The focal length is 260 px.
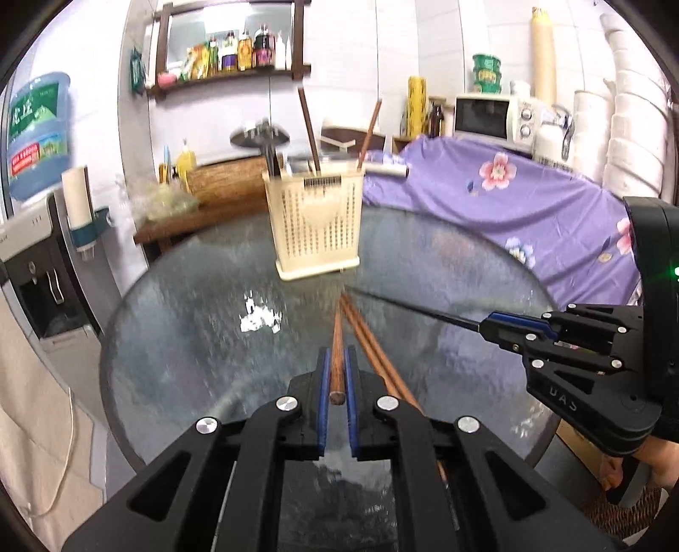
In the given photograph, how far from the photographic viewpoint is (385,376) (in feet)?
0.796

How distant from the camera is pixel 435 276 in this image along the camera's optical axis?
40.9cm

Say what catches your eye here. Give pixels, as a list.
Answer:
- round glass table [178, 339]
- brown wooden chopstick [337, 339]

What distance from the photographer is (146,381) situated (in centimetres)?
22.5

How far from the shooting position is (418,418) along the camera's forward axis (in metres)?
0.070

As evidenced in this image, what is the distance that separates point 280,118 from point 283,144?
41.44 inches

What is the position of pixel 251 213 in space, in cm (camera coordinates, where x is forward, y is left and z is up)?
(80.9, 29.2, 24.2)

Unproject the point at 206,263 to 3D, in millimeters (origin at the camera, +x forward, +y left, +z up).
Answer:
(466, 262, 46)

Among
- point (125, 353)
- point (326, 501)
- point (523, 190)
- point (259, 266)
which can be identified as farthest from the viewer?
point (523, 190)

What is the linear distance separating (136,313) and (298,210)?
1.030 ft

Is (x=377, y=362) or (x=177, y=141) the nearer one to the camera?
(x=377, y=362)

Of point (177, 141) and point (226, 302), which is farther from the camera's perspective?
point (177, 141)

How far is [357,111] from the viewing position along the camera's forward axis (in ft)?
3.885

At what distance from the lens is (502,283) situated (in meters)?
0.389

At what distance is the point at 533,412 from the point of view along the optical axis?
18.6cm

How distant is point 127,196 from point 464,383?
1020 mm

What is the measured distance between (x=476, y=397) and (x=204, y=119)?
1365 millimetres

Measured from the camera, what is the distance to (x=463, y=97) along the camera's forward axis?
88.7 cm
